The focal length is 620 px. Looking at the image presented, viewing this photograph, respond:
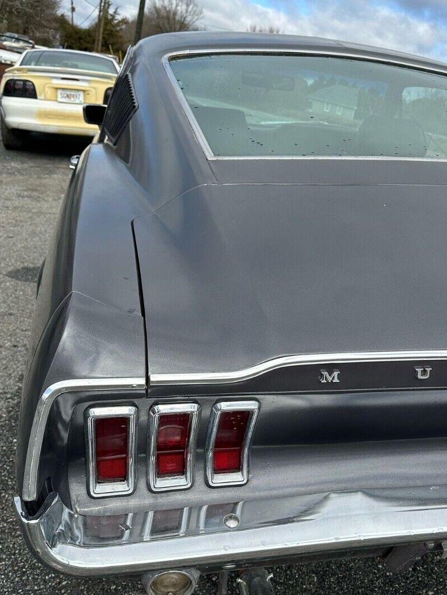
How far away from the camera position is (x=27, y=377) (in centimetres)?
149

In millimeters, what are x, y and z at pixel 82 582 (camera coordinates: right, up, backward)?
(-435, -883, -1889)

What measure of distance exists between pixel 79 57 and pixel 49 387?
9.33m

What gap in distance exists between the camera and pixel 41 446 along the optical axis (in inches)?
50.9

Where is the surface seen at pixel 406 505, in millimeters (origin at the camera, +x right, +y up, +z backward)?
(414, -472, -1342)

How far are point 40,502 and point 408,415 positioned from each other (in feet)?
2.77

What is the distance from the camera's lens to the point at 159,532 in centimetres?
127

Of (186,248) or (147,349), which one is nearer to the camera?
(147,349)

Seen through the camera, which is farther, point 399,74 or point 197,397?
point 399,74

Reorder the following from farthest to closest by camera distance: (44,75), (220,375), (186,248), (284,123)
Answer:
(44,75)
(284,123)
(186,248)
(220,375)

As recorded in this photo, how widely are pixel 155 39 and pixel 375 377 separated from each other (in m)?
2.21

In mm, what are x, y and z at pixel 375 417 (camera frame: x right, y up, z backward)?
(348, -276, -1378)

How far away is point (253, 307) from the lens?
139cm

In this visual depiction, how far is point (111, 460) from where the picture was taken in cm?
131

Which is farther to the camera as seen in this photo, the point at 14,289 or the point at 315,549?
the point at 14,289

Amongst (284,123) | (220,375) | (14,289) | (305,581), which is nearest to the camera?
(220,375)

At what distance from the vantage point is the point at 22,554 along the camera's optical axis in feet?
6.61

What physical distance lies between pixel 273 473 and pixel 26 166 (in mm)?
7493

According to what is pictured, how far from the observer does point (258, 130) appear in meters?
2.18

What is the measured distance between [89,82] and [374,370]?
7314mm

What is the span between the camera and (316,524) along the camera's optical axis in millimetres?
1297

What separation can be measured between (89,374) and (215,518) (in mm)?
412

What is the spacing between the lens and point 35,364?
140 centimetres
